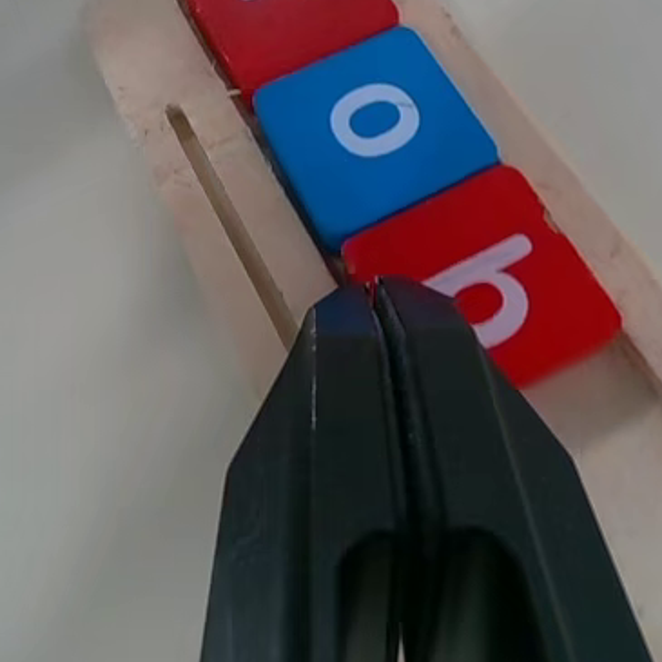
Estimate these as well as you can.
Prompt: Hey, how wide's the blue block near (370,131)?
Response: 3.2 cm.

